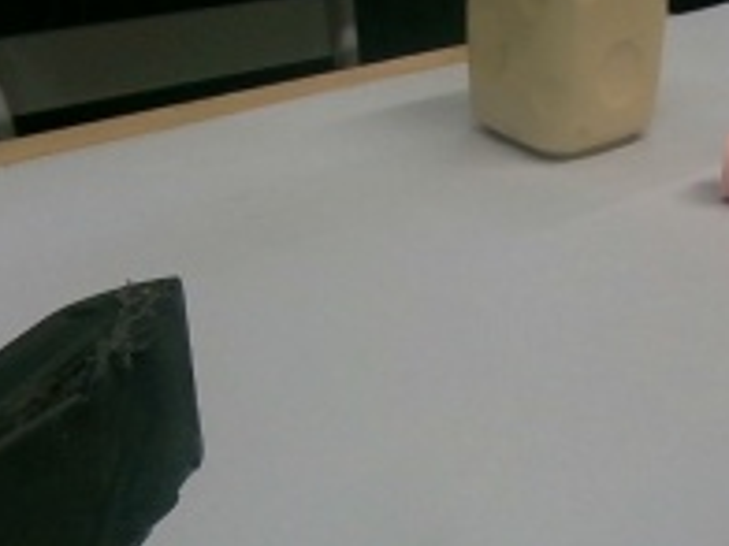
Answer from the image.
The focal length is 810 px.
The camera sees the spot at [589, 317] at a depth of 28cm.
Between the spot at [649, 5] and the spot at [191, 68], the lens is nearest to the spot at [649, 5].
The vector from the spot at [589, 317] to the spot at [191, 68] has a length of 170cm.
The spot at [46, 421] and the spot at [492, 254] are 26cm apart.
As for the spot at [46, 421] and the spot at [708, 432], the farther away is the spot at [708, 432].
The camera is separated from the spot at [492, 254] by 32cm.
